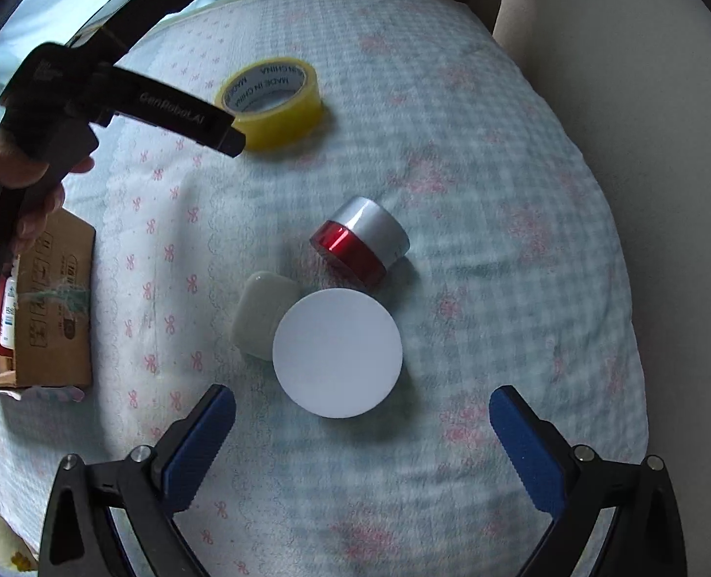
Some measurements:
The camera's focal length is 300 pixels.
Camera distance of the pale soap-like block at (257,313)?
7.6 inches

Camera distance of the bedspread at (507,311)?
7.9 inches

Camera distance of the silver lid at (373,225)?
6.8 inches

